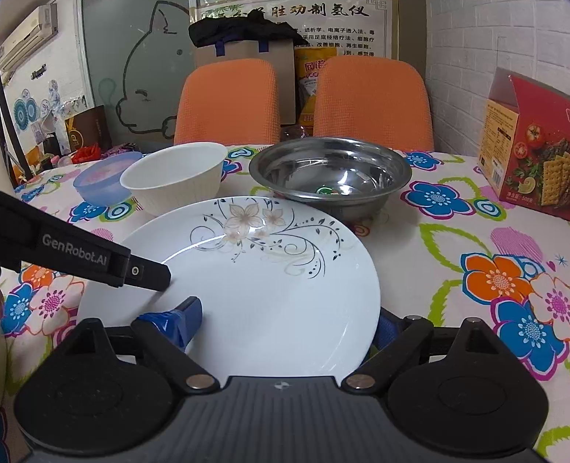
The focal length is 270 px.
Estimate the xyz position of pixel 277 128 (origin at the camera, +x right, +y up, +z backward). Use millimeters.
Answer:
(-21, 303, -769)

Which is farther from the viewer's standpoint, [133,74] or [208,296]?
[133,74]

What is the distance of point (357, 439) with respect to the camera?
0.123ft

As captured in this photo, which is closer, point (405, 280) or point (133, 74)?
point (405, 280)

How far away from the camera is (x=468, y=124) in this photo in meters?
0.68

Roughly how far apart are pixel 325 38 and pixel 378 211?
3.728ft

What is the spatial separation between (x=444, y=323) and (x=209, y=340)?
143 mm

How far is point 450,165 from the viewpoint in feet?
1.10

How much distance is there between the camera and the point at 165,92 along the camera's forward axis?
126.6cm

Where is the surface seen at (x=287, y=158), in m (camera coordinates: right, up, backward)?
(0.002, 0.074, -0.274)

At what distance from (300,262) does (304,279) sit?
15 millimetres

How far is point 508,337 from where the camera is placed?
12.3 cm

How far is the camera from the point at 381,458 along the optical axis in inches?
1.27

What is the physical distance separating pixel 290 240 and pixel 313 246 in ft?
0.07

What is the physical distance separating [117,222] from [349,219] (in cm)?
23.9

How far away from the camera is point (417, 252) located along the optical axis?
0.647 ft

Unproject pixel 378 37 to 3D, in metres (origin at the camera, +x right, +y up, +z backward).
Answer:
(0.414, 0.864, -0.940)

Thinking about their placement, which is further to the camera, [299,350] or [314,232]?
[314,232]

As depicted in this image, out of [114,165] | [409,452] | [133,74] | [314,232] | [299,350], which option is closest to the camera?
[409,452]

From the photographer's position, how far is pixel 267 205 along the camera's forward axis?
0.700 ft

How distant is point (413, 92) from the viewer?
694 millimetres

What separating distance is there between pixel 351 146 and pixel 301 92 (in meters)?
0.92

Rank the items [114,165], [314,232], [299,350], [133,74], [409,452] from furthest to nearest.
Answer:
[133,74]
[114,165]
[314,232]
[299,350]
[409,452]
